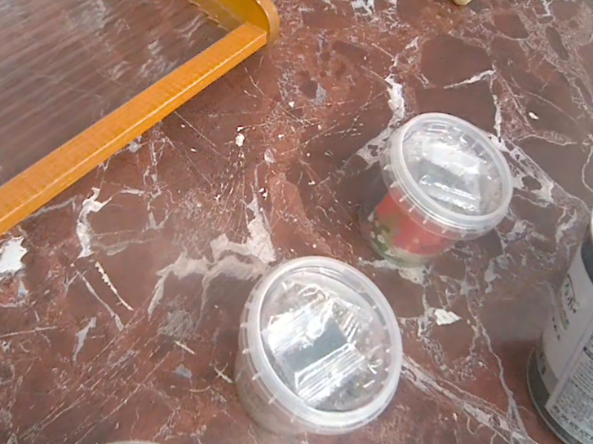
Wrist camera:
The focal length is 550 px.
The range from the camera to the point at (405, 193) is 12 in.
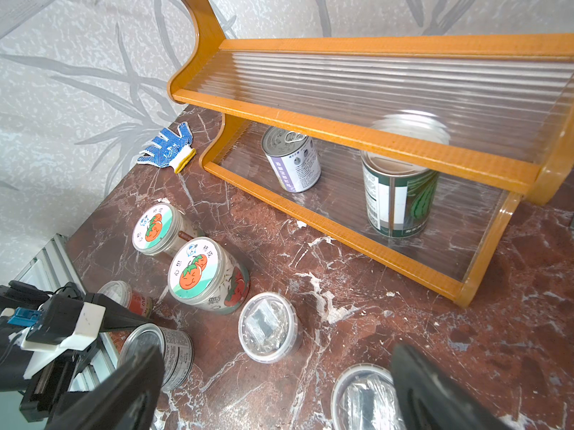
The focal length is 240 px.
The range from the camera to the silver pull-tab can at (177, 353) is 12 in.
